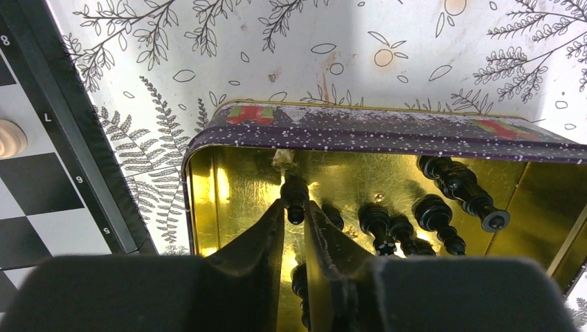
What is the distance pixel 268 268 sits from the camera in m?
0.075

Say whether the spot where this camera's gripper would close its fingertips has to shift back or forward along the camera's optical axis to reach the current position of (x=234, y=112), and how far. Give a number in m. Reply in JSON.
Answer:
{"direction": "back", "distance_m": 0.022}

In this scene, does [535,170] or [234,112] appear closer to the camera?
[234,112]

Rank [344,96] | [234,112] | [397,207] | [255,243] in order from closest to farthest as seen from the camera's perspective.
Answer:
1. [255,243]
2. [234,112]
3. [344,96]
4. [397,207]

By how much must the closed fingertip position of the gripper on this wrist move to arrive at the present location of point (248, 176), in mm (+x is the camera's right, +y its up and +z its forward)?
(-25, 14, 12)

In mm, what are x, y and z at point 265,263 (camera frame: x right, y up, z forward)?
(-8, -23, 73)

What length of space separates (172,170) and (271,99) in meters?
0.067

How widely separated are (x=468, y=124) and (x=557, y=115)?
0.064m

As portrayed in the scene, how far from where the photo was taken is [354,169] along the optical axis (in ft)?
0.530

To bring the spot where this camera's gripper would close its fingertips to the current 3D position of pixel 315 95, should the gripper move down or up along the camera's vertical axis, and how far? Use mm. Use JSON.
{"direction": "up", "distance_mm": 55}

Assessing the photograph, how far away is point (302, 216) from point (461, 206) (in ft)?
0.316

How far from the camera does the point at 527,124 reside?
0.468ft

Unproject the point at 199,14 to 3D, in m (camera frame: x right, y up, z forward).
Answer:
(-0.043, 0.068, 0.130)

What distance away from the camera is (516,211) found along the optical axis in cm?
16.9

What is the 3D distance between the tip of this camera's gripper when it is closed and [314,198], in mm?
23

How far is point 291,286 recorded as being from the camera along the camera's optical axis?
20.0 cm

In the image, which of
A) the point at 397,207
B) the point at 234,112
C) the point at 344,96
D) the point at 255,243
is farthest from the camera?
the point at 397,207

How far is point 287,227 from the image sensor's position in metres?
0.178

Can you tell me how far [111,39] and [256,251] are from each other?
0.396 ft

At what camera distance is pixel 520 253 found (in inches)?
6.49

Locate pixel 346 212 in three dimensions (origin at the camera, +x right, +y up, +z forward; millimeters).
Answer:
(29, -25, 175)

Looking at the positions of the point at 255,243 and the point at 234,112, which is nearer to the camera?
the point at 255,243

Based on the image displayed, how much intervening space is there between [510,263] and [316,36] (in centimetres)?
12.6

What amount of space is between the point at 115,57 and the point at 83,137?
40mm

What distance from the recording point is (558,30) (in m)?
0.137

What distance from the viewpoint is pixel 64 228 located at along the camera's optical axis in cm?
15.9
